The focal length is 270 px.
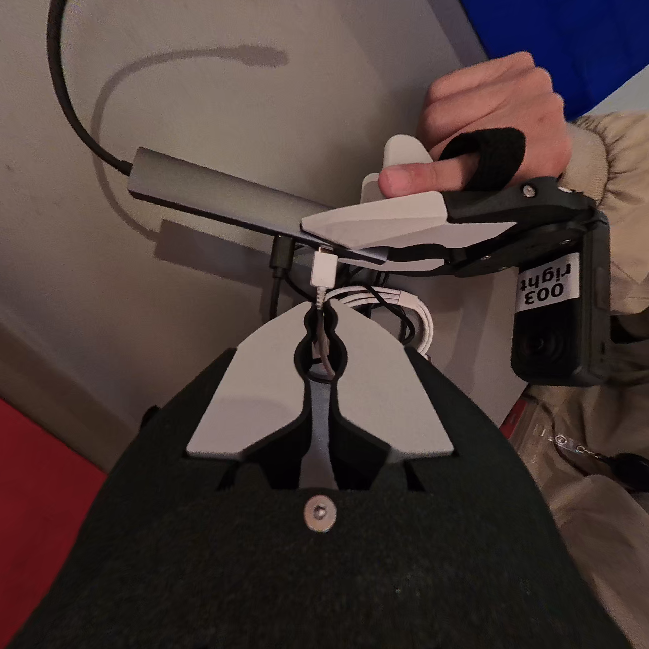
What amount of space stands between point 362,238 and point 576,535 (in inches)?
14.35

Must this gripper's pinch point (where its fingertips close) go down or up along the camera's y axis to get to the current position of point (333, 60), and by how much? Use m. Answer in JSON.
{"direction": "up", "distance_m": 0.176}

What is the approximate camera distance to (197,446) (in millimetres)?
64

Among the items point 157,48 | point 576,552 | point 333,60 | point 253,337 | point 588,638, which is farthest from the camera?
point 576,552

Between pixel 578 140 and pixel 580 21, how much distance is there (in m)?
0.075

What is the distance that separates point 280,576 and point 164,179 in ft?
0.453

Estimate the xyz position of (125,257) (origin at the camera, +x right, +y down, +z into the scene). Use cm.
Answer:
(-11.0, -3.7, 15.2)

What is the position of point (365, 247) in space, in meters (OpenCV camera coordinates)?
(0.020, -0.038, 0.133)

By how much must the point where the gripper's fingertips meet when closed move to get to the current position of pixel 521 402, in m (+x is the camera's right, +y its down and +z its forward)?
(0.230, 0.101, 0.173)

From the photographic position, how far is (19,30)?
13.3cm

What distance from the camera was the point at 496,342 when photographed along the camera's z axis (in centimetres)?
25.9

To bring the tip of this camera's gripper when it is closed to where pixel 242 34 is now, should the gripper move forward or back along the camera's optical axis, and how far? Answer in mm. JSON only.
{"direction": "forward", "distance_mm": 27}

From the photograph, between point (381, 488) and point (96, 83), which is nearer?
point (381, 488)

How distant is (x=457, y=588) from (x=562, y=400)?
383mm

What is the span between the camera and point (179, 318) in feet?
0.532

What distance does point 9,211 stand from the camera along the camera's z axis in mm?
134

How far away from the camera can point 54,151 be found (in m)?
0.139

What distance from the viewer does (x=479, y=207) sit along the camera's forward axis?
0.119 m

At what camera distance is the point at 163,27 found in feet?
0.507

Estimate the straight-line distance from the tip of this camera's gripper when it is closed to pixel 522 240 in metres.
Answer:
0.111

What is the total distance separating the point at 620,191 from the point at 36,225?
14.92 inches

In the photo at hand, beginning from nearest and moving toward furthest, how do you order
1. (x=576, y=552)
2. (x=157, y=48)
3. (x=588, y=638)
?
(x=588, y=638), (x=157, y=48), (x=576, y=552)

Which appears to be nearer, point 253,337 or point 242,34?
point 253,337

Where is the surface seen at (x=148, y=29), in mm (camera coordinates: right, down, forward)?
(-98, -165, 152)

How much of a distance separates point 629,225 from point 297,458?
302mm

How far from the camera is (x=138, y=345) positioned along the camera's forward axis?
155 millimetres

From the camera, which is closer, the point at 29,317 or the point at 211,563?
the point at 211,563
